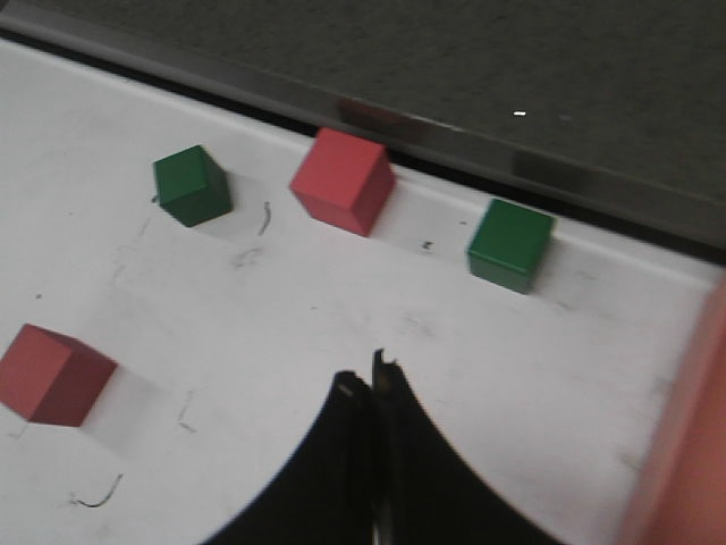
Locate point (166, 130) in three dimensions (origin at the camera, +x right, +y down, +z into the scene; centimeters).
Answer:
(-19.9, -13.3, 57.9)

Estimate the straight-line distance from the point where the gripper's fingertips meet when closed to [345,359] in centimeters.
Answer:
34.2

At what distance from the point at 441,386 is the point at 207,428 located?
19.6cm

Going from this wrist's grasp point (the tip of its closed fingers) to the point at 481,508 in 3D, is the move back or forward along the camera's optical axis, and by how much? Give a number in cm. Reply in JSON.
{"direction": "back", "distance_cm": 4.9}

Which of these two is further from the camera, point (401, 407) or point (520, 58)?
point (520, 58)

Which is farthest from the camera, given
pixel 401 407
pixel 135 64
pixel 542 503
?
pixel 135 64

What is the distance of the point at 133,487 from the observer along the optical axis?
18.02 inches

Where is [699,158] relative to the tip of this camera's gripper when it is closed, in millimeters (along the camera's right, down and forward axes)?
(206, -94, 230)

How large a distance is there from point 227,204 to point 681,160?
0.364 metres

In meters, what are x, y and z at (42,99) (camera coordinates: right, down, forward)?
(-0.359, -0.181, 0.639)

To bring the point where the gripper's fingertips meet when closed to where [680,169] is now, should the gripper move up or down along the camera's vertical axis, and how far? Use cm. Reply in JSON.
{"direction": "up", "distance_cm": 8.7}

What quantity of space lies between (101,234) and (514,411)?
418 mm

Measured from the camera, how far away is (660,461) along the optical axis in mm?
311

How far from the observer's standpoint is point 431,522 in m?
0.064

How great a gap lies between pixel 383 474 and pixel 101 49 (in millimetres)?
619

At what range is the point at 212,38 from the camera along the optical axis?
0.476 m

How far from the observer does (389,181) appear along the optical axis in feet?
1.573

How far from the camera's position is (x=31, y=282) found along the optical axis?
555 mm

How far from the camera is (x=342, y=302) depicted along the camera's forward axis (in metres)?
0.472

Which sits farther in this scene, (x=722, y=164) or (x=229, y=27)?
(x=229, y=27)

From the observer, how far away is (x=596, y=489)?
38.0 centimetres

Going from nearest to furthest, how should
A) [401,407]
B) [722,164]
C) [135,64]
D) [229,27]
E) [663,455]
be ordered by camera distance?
[401,407] < [663,455] < [722,164] < [229,27] < [135,64]

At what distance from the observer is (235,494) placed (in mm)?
438

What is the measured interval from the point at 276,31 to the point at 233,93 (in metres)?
0.091

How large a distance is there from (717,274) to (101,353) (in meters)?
0.503

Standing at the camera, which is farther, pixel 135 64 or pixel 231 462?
pixel 135 64

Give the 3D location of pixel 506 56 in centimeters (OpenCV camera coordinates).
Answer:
(10.5, -14.5, 40.3)
